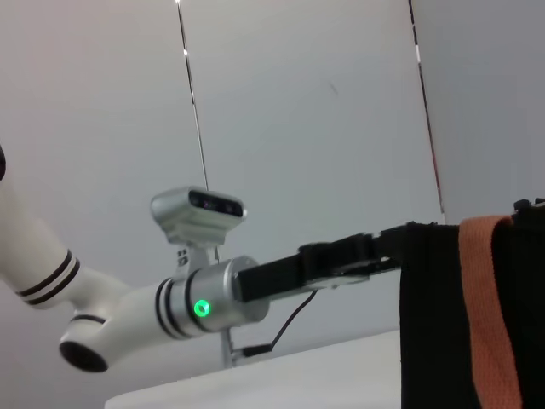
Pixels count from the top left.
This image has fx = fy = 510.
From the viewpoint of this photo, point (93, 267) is 783 millimetres away.
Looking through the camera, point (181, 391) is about 713 millimetres away.
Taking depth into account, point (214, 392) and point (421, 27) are 699 millimetres apart.
